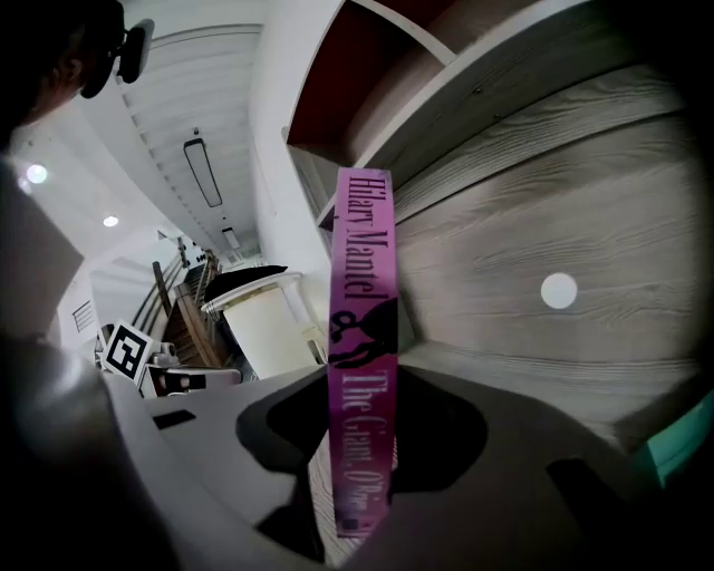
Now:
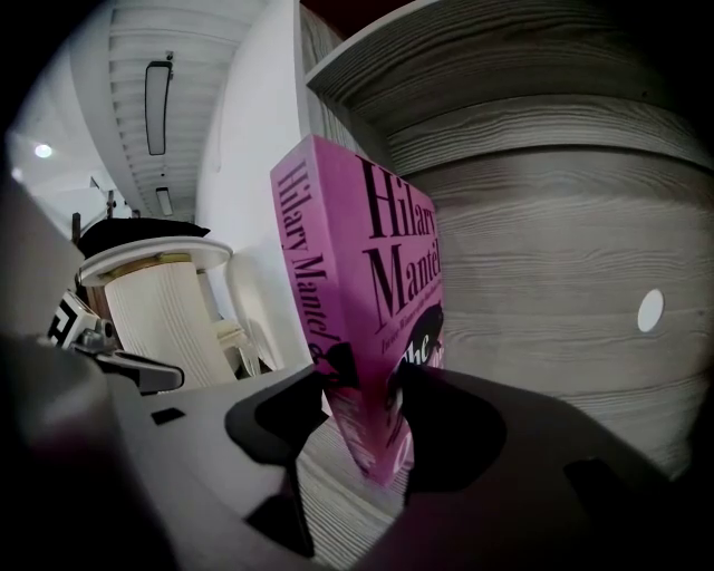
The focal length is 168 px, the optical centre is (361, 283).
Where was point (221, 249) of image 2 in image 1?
[295, 275]
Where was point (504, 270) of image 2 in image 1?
[429, 275]
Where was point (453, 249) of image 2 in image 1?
[405, 267]
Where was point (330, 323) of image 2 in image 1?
moved
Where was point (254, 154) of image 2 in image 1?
[301, 209]
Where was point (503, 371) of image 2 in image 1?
[451, 333]
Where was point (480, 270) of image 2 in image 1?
[419, 277]
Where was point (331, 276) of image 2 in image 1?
moved
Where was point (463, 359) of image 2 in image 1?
[429, 326]
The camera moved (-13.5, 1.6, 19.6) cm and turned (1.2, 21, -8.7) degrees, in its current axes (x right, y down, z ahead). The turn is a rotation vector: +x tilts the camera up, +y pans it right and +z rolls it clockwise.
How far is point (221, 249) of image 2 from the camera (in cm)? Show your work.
In image 1: (295, 275)
Lens distortion: too large to triangulate
Depth by eye ≈ 49.6 cm
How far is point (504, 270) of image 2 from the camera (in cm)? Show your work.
In image 1: (429, 275)
Lens distortion: too large to triangulate
Depth by eye ≈ 14.2 cm
